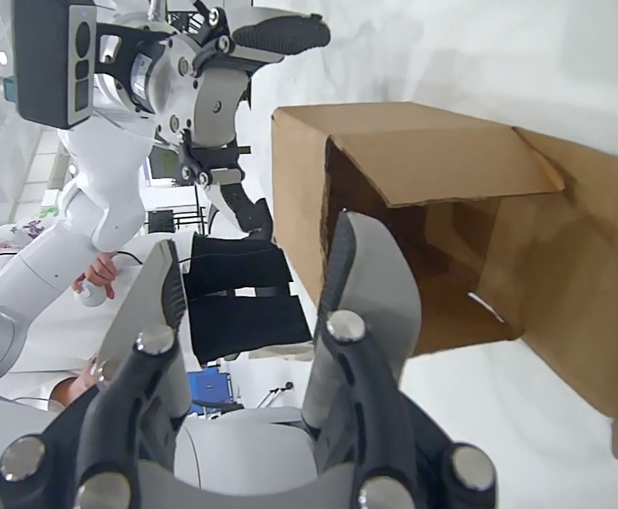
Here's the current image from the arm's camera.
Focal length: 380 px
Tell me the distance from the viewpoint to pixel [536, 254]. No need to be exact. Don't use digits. One hundred fifty-four millimetres.
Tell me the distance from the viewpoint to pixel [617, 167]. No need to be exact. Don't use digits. One hundred twenty millimetres.
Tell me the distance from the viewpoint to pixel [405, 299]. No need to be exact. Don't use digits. Ninety-one millimetres.
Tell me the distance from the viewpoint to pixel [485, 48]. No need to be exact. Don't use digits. One hundred sixty-four millimetres.
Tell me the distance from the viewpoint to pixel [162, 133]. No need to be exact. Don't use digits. Two hundred fifty-nine millimetres.
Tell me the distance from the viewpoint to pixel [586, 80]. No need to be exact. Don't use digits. One hundred twenty-seven millimetres.
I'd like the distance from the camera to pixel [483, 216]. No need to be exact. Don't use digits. One hundred seventy-seven millimetres.
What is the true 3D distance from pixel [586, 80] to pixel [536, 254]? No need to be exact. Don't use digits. Sixty-four millimetres.
